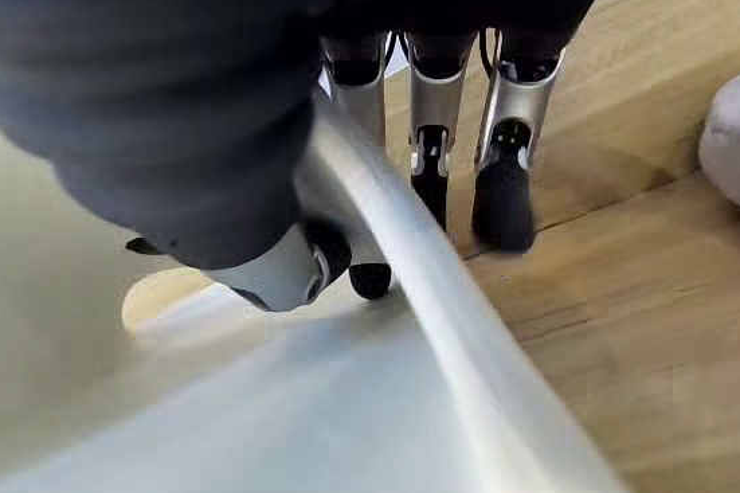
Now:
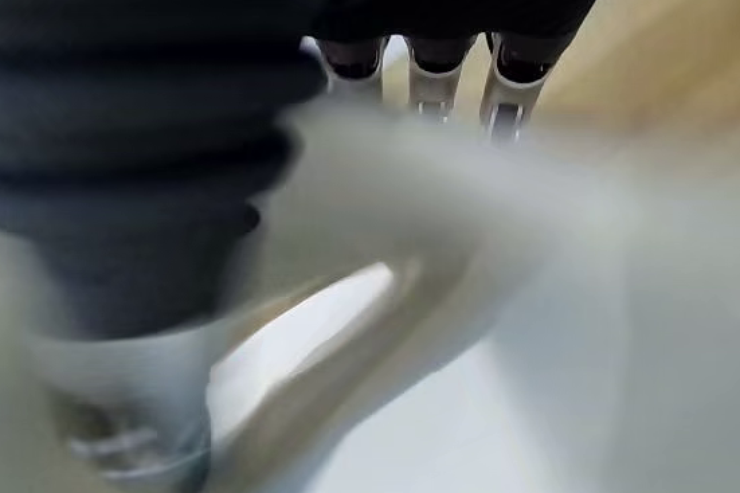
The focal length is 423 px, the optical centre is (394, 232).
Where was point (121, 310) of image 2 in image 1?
on the gripper
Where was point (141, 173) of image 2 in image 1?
on the gripper
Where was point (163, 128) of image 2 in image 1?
on the gripper
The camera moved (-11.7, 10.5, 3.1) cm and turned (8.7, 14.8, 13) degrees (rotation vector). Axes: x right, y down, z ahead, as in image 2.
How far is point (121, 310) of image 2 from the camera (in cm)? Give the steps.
Match in image 1: it moves with the camera, so can't triangulate
Estimated depth ≈ 6.3 cm
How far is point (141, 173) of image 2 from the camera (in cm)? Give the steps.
Match in image 1: it moves with the camera, so can't triangulate
Estimated depth ≈ 5.3 cm
